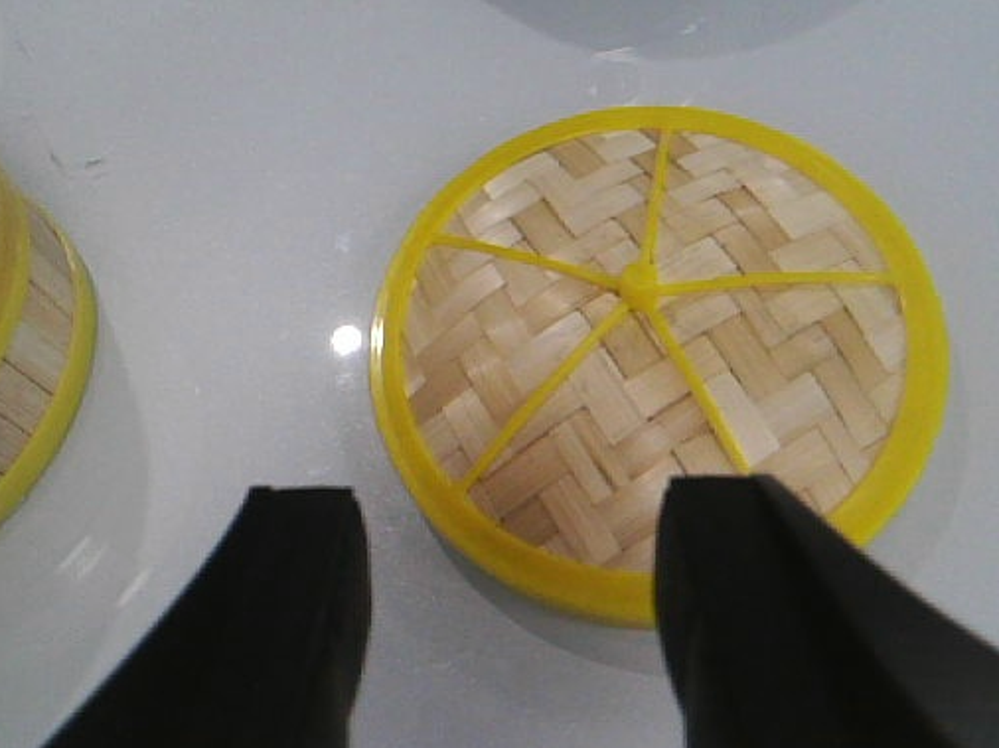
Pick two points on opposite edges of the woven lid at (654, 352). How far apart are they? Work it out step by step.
True size ≈ 21.7 cm
Endpoints: (393, 453), (915, 252)
Apparent size = √((915 − 393)² + (453 − 252)²) = 559 px
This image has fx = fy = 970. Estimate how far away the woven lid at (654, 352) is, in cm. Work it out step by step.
Depth = focal length × true size / apparent size = 970 × 21.7 / 559 = 37.7 cm
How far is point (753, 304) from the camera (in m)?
0.364
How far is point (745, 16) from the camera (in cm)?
48.6
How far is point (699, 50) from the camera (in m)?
0.478
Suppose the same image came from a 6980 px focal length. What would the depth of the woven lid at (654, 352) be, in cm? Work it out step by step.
Depth = focal length × true size / apparent size = 6980 × 21.7 / 559 = 271.0 cm
